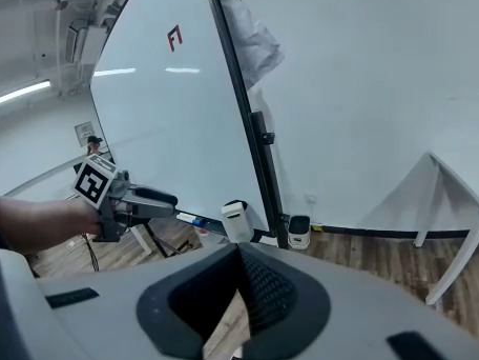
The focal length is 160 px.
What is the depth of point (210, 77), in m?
0.33
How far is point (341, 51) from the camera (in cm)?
73.1
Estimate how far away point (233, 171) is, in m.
0.40
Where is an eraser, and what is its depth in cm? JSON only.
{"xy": [236, 219], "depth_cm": 39.3}
